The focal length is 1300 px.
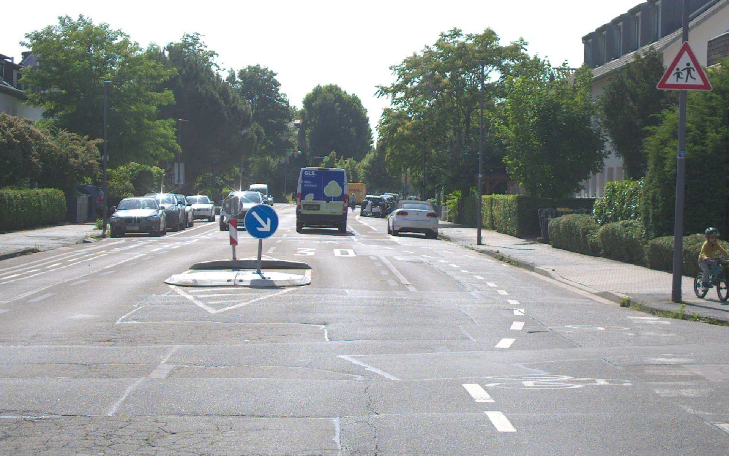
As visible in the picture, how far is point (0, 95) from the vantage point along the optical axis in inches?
2533

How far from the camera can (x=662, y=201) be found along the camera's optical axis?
28231 millimetres

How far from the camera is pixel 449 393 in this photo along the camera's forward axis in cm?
1003

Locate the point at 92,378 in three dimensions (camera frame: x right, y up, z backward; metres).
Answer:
(-2.21, -1.26, -10.66)

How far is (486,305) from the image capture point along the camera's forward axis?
59.8 feet

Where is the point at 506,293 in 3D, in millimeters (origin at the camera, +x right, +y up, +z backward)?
(2291, -1103, -20639)

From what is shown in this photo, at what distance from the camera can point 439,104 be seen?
70.4m

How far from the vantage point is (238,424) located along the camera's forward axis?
28.7 feet

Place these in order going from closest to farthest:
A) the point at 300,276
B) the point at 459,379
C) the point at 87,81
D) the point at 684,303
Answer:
the point at 459,379
the point at 684,303
the point at 300,276
the point at 87,81

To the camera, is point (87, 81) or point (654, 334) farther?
point (87, 81)

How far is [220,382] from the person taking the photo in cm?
1043

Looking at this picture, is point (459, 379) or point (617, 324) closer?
point (459, 379)

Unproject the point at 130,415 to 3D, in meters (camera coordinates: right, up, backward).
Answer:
(-1.58, -1.31, -8.90)

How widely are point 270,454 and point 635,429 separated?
2.50 m

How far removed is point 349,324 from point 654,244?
14874mm

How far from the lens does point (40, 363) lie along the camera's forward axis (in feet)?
37.7

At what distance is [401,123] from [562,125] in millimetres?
22593

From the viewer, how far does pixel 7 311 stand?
1663cm

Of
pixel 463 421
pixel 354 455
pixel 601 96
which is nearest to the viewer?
pixel 354 455

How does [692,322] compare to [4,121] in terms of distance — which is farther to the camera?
[4,121]

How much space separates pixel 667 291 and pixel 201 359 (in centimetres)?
1116

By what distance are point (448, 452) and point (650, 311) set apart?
36.4 ft

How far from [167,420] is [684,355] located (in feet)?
19.7
